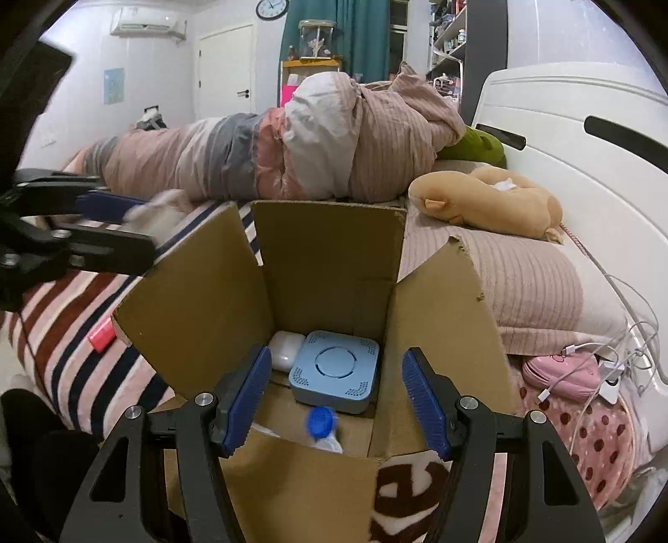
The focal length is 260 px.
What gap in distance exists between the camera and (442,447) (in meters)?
0.061

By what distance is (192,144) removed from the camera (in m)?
0.548

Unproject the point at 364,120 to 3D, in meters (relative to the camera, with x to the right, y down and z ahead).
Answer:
(0.069, -0.373, 0.493)

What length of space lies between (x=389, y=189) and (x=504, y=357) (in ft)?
1.981

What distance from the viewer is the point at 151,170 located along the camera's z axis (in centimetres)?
55.1

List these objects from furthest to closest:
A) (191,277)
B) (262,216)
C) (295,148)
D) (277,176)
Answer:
(277,176) > (295,148) > (262,216) > (191,277)

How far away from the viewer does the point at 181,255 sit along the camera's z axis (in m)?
0.150

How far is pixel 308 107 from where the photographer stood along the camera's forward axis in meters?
0.483

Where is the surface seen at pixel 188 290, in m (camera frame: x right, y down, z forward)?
(-0.099, 0.004, 0.156)

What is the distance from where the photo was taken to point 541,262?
27.1 centimetres

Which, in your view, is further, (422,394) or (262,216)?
(262,216)

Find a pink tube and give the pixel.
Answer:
(101, 333)

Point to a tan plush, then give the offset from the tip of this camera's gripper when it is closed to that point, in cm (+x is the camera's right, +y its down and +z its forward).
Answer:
(483, 201), offset (25.4, -17.9, 23.8)

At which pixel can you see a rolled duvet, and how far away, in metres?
(292,141), 0.520 metres

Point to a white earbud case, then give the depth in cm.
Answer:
[283, 348], 27.3 cm

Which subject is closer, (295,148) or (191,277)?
(191,277)

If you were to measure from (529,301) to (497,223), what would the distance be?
176 millimetres

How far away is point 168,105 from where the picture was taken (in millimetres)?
2013

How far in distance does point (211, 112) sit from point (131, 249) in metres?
3.693

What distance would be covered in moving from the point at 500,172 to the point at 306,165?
0.471m

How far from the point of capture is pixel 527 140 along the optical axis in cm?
56.7
